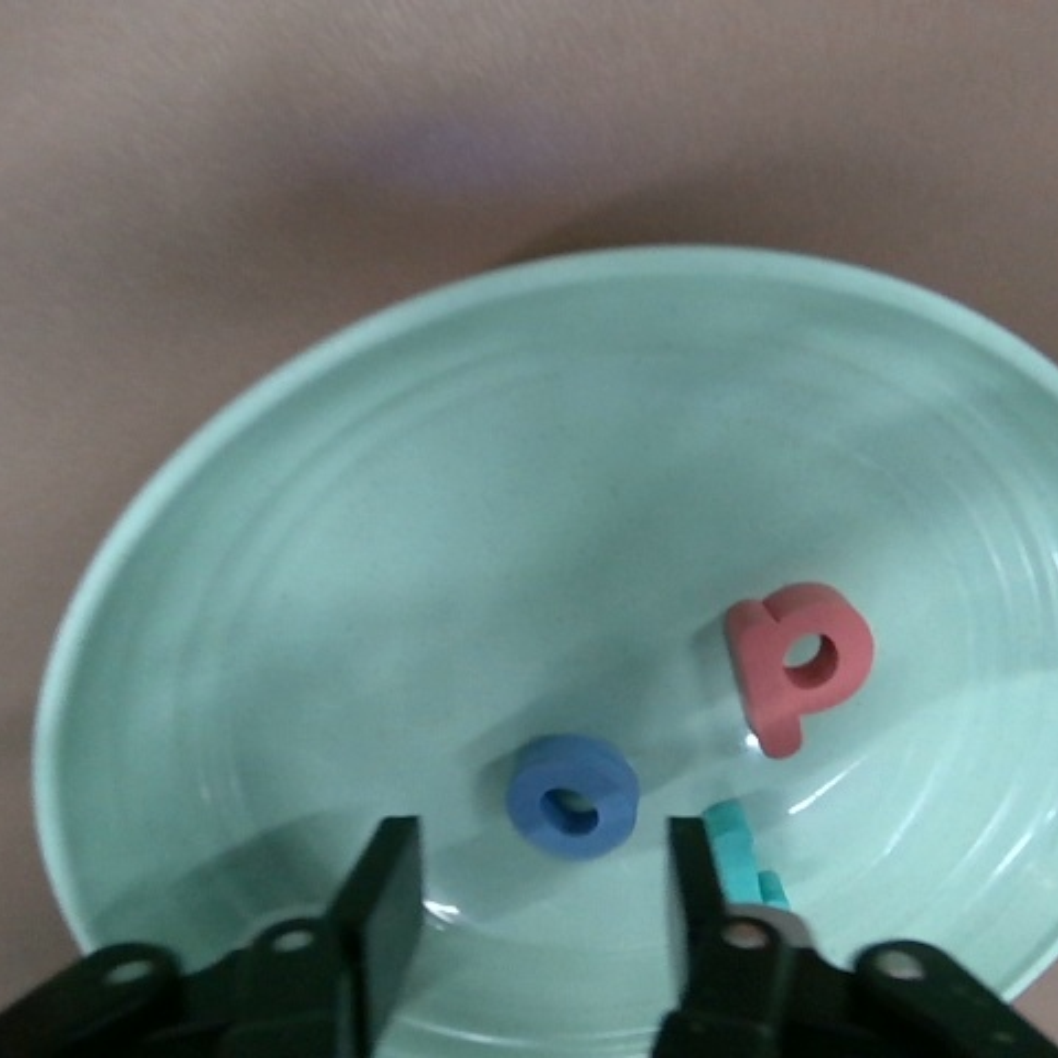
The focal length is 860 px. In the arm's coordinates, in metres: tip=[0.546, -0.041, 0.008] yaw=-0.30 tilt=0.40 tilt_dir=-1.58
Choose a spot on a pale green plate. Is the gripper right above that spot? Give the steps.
Pale green plate: pixel (472, 534)
Where the gripper would land: (540, 850)
Gap right in the picture ≈ -0.008 m
Gap up in the picture ≈ 0.066 m
Picture right, in the arm's axes = (cos(yaw), sin(yaw)) = (cos(-0.30), sin(-0.30)) = (0.955, -0.296)
Picture up, in the arm's axes = (-sin(yaw), cos(yaw)) = (0.296, 0.955)
Move = gap right × picture right + gap up × picture up = -0.008 × (0.955, -0.296) + 0.066 × (0.296, 0.955) = (0.012, 0.065) m
New position = tip + move = (0.546, -0.041) + (0.012, 0.065) = (0.558, 0.024) m
Distance to move = √(0.012² + 0.065²) = 0.066 m
Lined up (within 0.02 m)? 0.066 ≥ 0.02, so no
